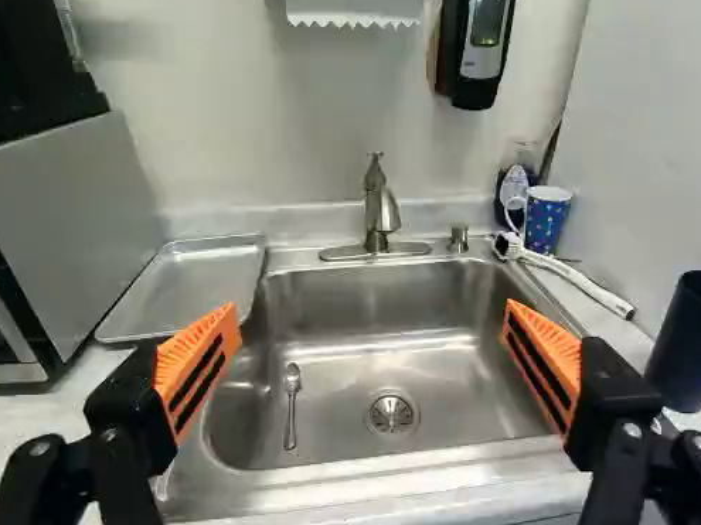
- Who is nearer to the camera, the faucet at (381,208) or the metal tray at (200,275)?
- the faucet
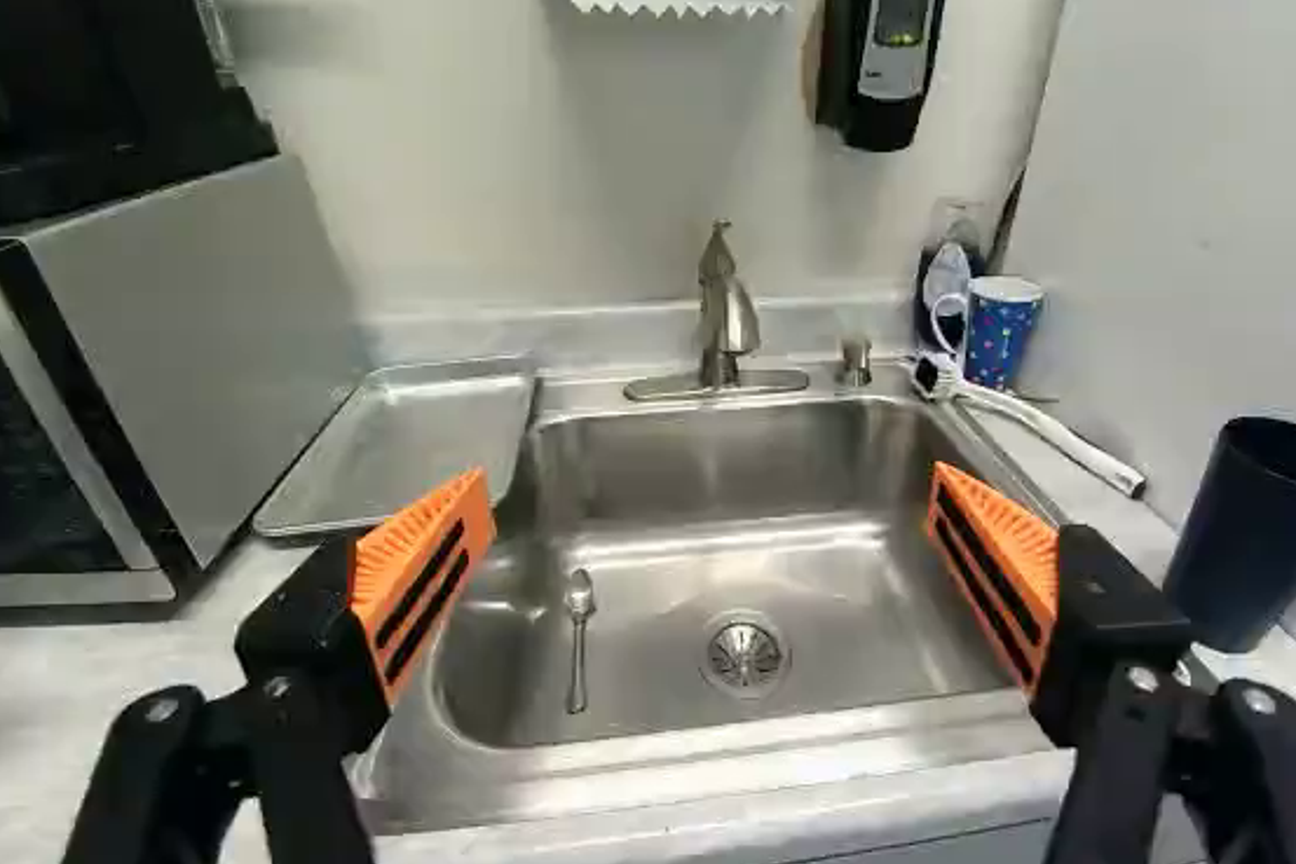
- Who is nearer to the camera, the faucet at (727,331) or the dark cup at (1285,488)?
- the dark cup
